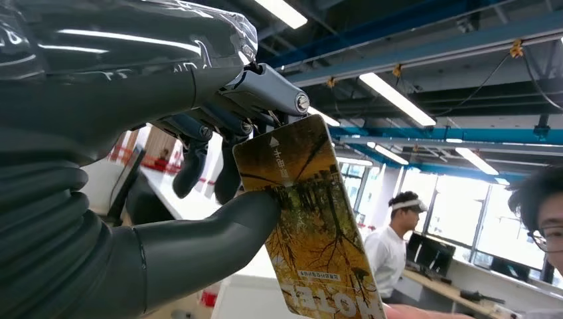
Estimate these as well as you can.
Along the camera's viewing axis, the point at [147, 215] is 0.913 metres out.
